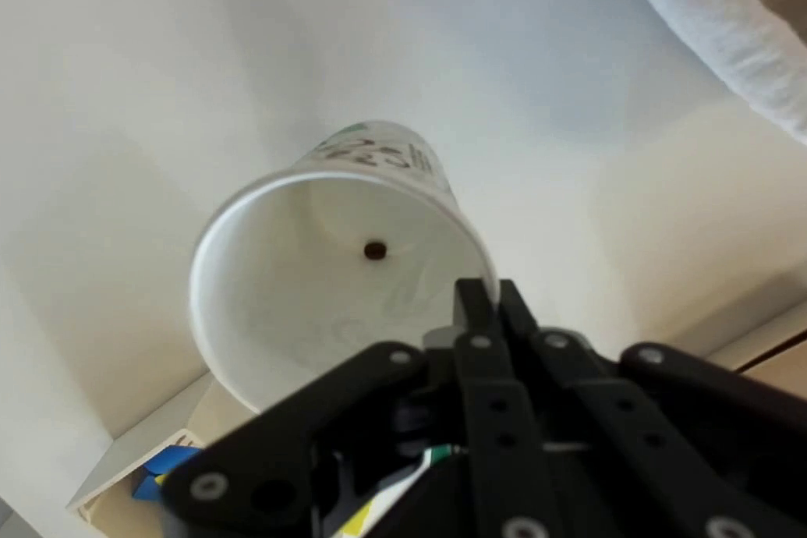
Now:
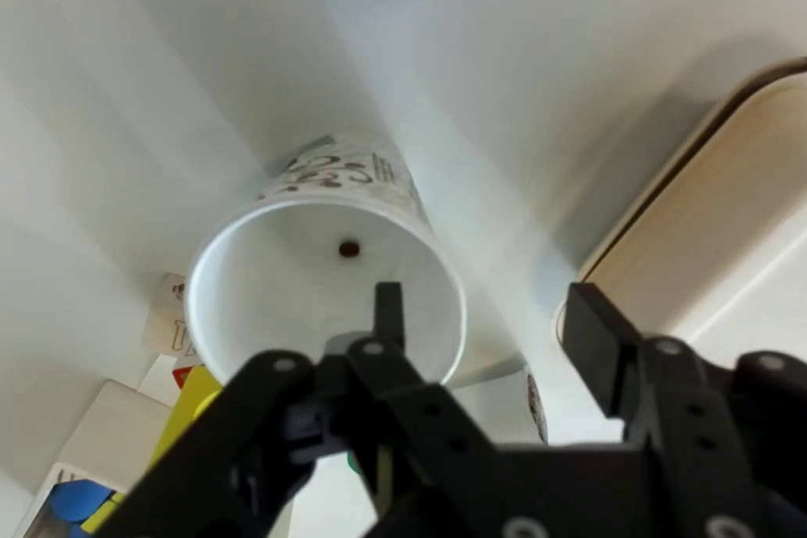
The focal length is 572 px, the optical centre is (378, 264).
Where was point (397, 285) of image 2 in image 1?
moved
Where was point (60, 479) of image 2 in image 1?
[177, 442]
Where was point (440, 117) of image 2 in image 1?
[595, 236]
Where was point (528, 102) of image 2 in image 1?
[671, 246]
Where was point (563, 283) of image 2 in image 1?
hidden
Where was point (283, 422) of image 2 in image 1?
on the gripper
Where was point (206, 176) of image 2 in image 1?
hidden
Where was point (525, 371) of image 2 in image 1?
hidden
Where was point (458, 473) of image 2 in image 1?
on the gripper
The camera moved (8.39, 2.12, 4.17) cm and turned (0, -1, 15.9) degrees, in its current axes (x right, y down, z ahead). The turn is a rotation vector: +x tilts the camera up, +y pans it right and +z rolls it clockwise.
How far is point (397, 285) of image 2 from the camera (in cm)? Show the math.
Match in image 1: it moved, so can't triangulate
Depth ≈ 16.4 cm
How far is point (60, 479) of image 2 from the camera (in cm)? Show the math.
Match in image 1: (177, 442)
Lens distortion: small
Corrected for the turn = (177, 442) rotated by (0, 1, -15.9) degrees = (244, 488)
Parallax in x = 244 - 60 = 184 px
Pixels from centre = 244 - 378 = -134 px
Depth = (focal length × move right - pixels from centre × move ahead) / parallax = (572 × 8.39 - (-134) × 4.17) / 184 = (4799.08 - (-558.78)) / 184 = 5357.86 / 184 = 29.1 cm
